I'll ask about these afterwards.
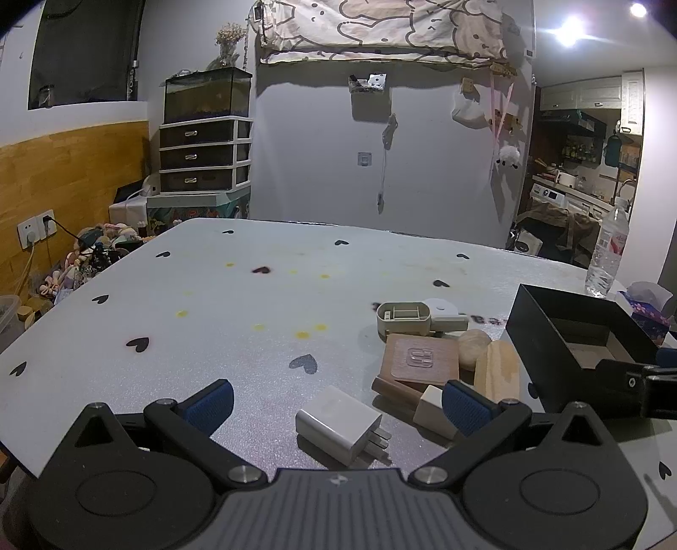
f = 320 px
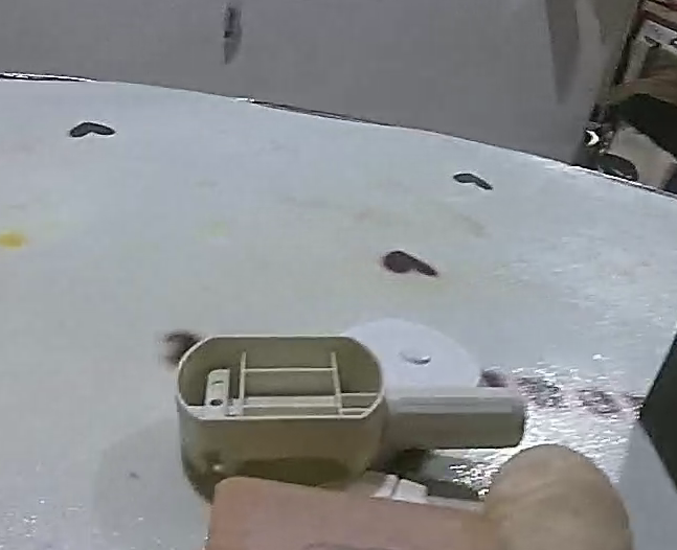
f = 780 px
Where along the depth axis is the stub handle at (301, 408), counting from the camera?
22.5 centimetres
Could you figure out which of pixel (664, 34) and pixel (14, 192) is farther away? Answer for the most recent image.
pixel (664, 34)
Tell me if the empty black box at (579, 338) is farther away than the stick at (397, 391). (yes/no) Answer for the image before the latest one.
yes
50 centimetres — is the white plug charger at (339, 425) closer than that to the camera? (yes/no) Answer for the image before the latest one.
yes
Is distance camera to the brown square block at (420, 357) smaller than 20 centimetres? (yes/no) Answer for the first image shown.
no
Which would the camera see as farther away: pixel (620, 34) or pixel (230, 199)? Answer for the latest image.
pixel (620, 34)
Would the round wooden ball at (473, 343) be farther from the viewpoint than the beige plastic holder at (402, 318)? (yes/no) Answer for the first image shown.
no
